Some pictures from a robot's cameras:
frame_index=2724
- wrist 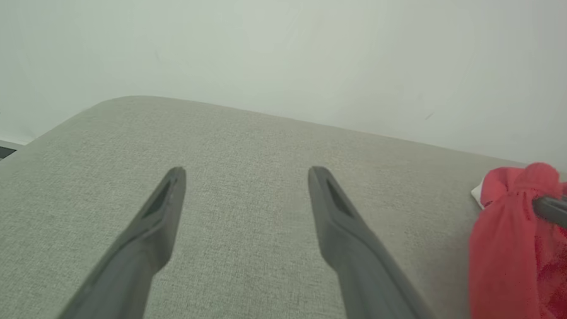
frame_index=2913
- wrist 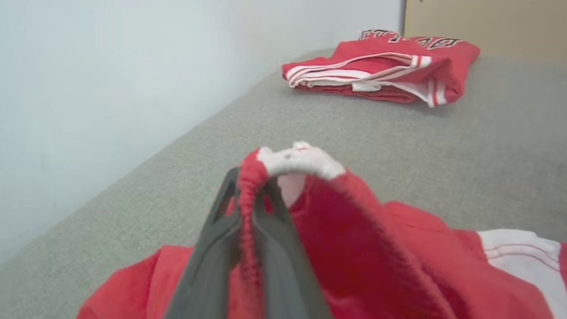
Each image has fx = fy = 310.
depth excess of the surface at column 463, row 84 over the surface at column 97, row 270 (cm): 12
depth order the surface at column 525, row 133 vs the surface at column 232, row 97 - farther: surface at column 232, row 97
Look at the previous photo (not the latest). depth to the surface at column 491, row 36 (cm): 61
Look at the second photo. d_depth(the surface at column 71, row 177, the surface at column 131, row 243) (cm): 19
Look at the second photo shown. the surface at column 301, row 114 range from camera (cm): 36
